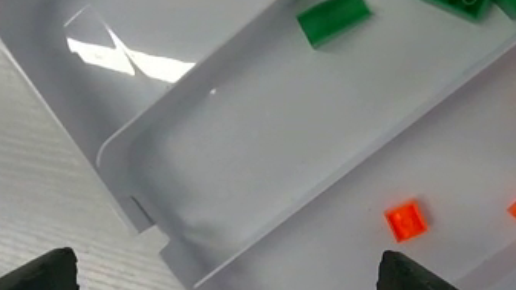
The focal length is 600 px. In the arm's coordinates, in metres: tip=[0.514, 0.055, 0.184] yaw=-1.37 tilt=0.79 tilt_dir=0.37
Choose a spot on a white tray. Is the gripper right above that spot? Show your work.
White tray: pixel (236, 138)
Going straight down, the gripper lands at: (295, 193)
Gap right in the picture ~ -0.030 m
Gap up in the picture ~ 0.029 m
Picture right, in the arm's axes = (cos(yaw), sin(yaw)) = (cos(-1.37), sin(-1.37)) = (0.199, -0.980)
Picture up, in the arm's axes = (-sin(yaw), cos(yaw)) = (0.980, 0.199)
Move = gap right * picture right + gap up * picture up = -0.030 * (0.199, -0.980) + 0.029 * (0.980, 0.199) = (0.022, 0.035) m
Goal = tip + move = (0.514, 0.055) + (0.022, 0.035) = (0.536, 0.090) m
Distance to move = sqrt(0.022**2 + 0.035**2) = 0.041 m
Lined up (within 0.02 m)? 0.041 >= 0.02, so no
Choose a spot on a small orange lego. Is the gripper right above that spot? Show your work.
Small orange lego: pixel (406, 221)
Going straight down, the gripper lands at: (295, 193)
Gap right in the picture ~ 0.055 m
Gap up in the picture ~ -0.012 m
Picture right, in the arm's axes = (cos(yaw), sin(yaw)) = (cos(-1.37), sin(-1.37)) = (0.199, -0.980)
Picture up, in the arm's axes = (-sin(yaw), cos(yaw)) = (0.980, 0.199)
Move = gap right * picture right + gap up * picture up = 0.055 * (0.199, -0.980) + (-0.012) * (0.980, 0.199) = (-0.001, -0.056) m
Goal = tip + move = (0.514, 0.055) + (-0.001, -0.056) = (0.513, -0.001) m
Distance to move = sqrt((-0.001)**2 + (-0.056)**2) = 0.056 m
Lined up (within 0.02 m)? 0.056 >= 0.02, so no
